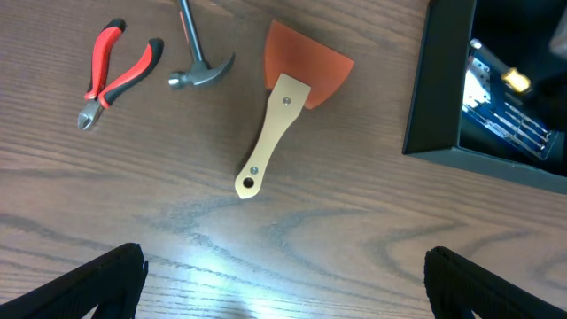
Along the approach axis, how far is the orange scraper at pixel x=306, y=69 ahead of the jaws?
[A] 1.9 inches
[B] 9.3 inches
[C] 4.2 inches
B

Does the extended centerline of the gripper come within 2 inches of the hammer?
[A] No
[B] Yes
A

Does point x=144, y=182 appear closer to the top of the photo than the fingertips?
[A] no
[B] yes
B

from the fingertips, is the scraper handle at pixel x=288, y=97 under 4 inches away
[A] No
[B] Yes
A

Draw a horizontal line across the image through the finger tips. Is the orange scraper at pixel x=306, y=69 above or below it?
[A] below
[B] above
B

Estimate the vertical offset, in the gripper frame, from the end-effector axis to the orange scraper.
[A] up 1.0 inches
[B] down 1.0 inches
A

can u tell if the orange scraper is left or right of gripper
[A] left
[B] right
B

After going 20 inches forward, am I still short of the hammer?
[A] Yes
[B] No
B

